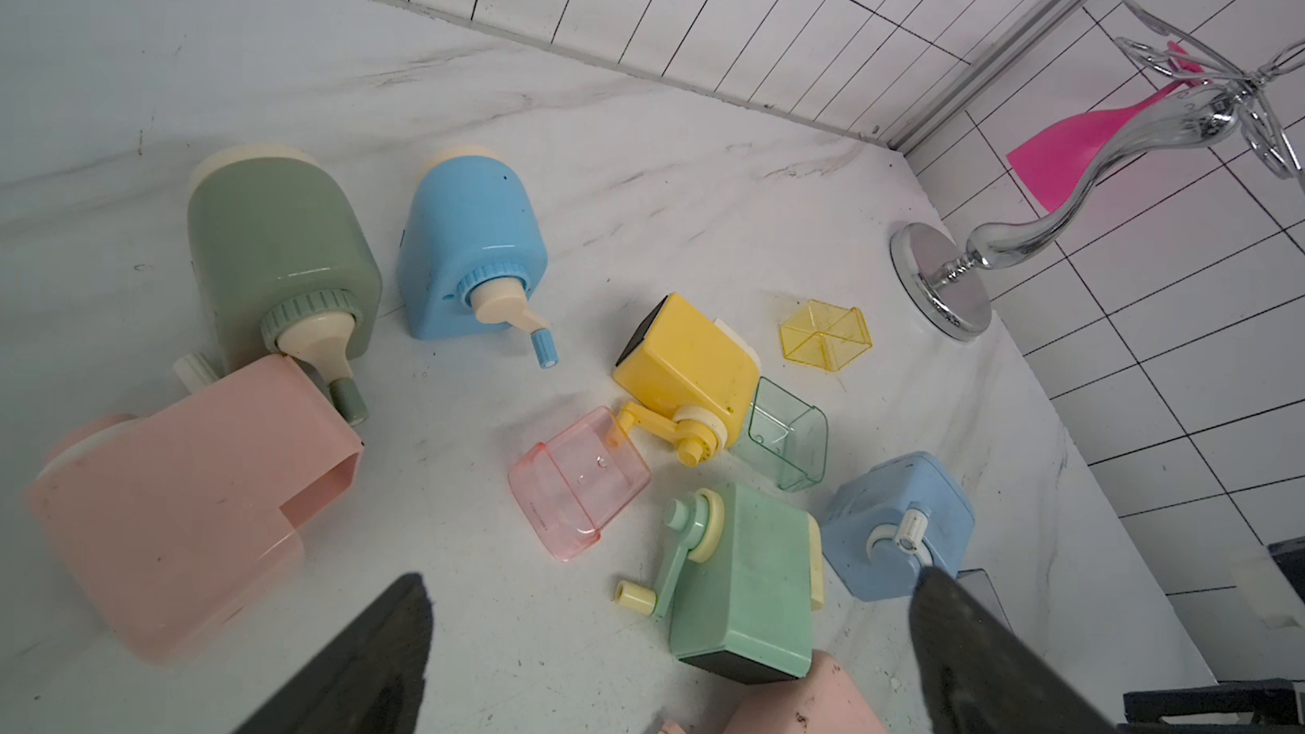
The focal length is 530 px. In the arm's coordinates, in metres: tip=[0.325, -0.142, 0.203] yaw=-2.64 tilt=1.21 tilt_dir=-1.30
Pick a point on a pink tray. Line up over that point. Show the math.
Pink tray: pixel (577, 482)
Where the gripper would land: (417, 677)
Gap right in the picture ≈ 0.052 m
Gap up in the picture ≈ 0.076 m
Picture right, in the arm's axes = (cos(yaw), sin(yaw)) = (cos(-2.64), sin(-2.64)) = (-0.877, -0.481)
Picture up, in the arm's axes = (-sin(yaw), cos(yaw)) = (0.481, -0.877)
Move = gap right * picture right + gap up * picture up = 0.052 * (-0.877, -0.481) + 0.076 * (0.481, -0.877) = (-0.009, -0.092) m
Goal = tip + move = (0.325, -0.142) + (-0.009, -0.092) = (0.316, -0.234) m
Distance to move = sqrt((-0.009)^2 + (-0.092)^2) = 0.092 m
Lined up before the move (within 0.02 m)? 0.092 >= 0.02, so no
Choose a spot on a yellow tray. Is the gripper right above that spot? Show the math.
Yellow tray: pixel (825, 336)
Where the gripper would land: (417, 677)
Gap right in the picture ≈ 0.248 m
Gap up in the picture ≈ 0.217 m
Picture right, in the arm's axes = (cos(yaw), sin(yaw)) = (cos(-2.64), sin(-2.64)) = (-0.877, -0.481)
Picture up, in the arm's axes = (-sin(yaw), cos(yaw)) = (0.481, -0.877)
Move = gap right * picture right + gap up * picture up = 0.248 * (-0.877, -0.481) + 0.217 * (0.481, -0.877) = (-0.113, -0.310) m
Goal = tip + move = (0.325, -0.142) + (-0.113, -0.310) = (0.212, -0.452) m
Distance to move = sqrt((-0.113)^2 + (-0.310)^2) = 0.330 m
Lined up (within 0.02 m)? 0.330 >= 0.02, so no
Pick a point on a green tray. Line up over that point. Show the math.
Green tray: pixel (783, 432)
Where the gripper would land: (417, 677)
Gap right in the picture ≈ 0.216 m
Gap up in the picture ≈ 0.145 m
Picture right, in the arm's axes = (cos(yaw), sin(yaw)) = (cos(-2.64), sin(-2.64)) = (-0.877, -0.481)
Picture up, in the arm's axes = (-sin(yaw), cos(yaw)) = (0.481, -0.877)
Move = gap right * picture right + gap up * picture up = 0.216 * (-0.877, -0.481) + 0.145 * (0.481, -0.877) = (-0.120, -0.231) m
Goal = tip + move = (0.325, -0.142) + (-0.120, -0.231) = (0.205, -0.373) m
Distance to move = sqrt((-0.120)^2 + (-0.231)^2) = 0.260 m
Lined up before the move (within 0.02 m)? 0.260 >= 0.02, so no
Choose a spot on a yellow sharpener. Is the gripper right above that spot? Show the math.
Yellow sharpener: pixel (684, 355)
Where the gripper would land: (417, 677)
Gap right in the picture ≈ 0.107 m
Gap up in the picture ≈ 0.152 m
Picture right, in the arm's axes = (cos(yaw), sin(yaw)) = (cos(-2.64), sin(-2.64)) = (-0.877, -0.481)
Picture up, in the arm's axes = (-sin(yaw), cos(yaw)) = (0.481, -0.877)
Move = gap right * picture right + gap up * picture up = 0.107 * (-0.877, -0.481) + 0.152 * (0.481, -0.877) = (-0.021, -0.185) m
Goal = tip + move = (0.325, -0.142) + (-0.021, -0.185) = (0.304, -0.327) m
Distance to move = sqrt((-0.021)^2 + (-0.185)^2) = 0.186 m
Lined up (within 0.02 m)? 0.186 >= 0.02, so no
